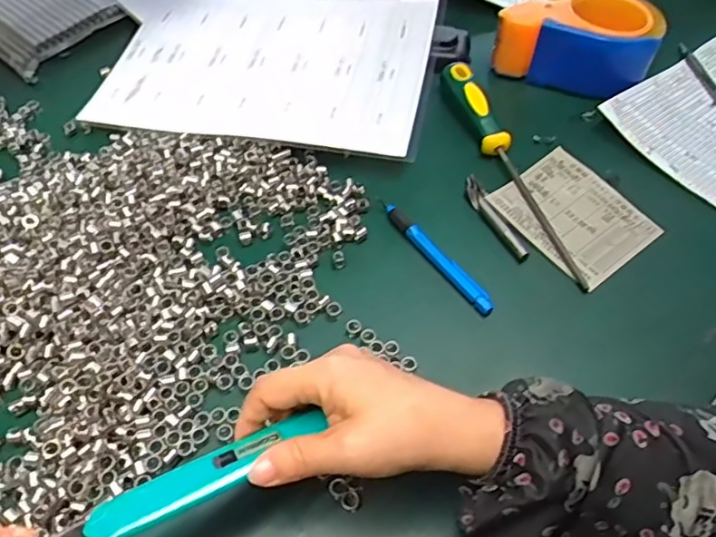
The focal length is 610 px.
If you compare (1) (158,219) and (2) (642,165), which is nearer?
(1) (158,219)

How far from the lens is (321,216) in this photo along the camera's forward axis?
0.48 m

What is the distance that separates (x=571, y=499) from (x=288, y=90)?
41.0 cm

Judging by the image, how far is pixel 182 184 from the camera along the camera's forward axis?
1.596 ft

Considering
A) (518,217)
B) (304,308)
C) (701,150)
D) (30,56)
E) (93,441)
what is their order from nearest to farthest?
(93,441)
(304,308)
(518,217)
(701,150)
(30,56)

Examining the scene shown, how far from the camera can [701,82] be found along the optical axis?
1.910 ft

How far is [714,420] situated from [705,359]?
0.12 meters

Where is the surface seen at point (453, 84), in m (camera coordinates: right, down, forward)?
(0.088, -0.169, 0.559)

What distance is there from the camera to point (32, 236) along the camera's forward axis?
44.9cm

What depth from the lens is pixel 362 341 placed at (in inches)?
16.32

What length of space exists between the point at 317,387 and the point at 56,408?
0.630 feet

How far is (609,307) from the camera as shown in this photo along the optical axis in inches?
17.46

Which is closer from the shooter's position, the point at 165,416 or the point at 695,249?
the point at 165,416

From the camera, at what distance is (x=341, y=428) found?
29.0cm

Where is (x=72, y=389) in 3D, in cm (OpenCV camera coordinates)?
(-18.3, 7.7, 38.7)

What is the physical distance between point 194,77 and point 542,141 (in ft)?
1.07

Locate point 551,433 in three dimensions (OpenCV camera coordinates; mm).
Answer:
(94, 80, 293)

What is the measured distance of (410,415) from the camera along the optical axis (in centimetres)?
28.8

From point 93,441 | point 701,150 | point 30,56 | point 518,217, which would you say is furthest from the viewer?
point 30,56

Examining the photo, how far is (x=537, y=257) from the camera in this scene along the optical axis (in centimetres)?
46.0

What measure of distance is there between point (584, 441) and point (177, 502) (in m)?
0.20

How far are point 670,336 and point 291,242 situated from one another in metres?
0.29

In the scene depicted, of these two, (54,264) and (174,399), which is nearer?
(174,399)
